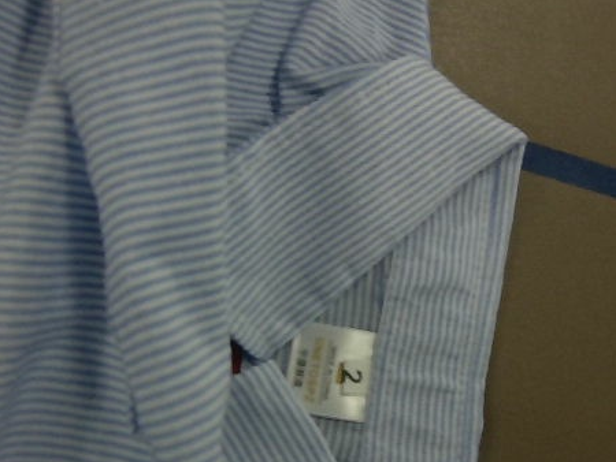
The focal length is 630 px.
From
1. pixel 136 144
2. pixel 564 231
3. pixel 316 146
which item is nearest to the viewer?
pixel 136 144

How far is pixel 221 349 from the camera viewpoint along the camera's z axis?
15.2 centimetres

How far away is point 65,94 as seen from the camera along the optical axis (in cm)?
16.4

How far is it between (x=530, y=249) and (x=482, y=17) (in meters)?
0.077

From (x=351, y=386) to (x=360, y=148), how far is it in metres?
0.068

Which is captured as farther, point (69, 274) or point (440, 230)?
point (440, 230)

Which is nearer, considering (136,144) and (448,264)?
(136,144)

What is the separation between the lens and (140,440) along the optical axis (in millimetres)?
166

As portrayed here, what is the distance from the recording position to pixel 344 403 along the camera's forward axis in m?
0.178

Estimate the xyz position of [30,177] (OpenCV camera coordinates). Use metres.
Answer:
(-0.068, -0.013, 0.161)

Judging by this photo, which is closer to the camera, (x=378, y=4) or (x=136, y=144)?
(x=136, y=144)

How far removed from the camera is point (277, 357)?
0.175 meters

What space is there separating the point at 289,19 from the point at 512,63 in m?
0.074

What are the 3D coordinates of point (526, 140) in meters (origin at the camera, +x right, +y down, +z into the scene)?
(0.067, -0.028, 0.191)

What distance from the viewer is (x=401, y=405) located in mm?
181

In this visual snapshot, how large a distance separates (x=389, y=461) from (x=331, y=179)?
82 millimetres

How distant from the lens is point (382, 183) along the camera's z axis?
0.180 m

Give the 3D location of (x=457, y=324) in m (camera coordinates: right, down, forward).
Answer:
(0.045, 0.028, 0.188)

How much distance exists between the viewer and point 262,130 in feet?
0.593

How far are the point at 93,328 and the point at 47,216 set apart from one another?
0.101ft

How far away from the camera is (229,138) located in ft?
0.590

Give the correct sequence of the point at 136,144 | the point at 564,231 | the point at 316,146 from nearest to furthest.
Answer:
the point at 136,144 < the point at 316,146 < the point at 564,231

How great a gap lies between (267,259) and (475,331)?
6.9cm
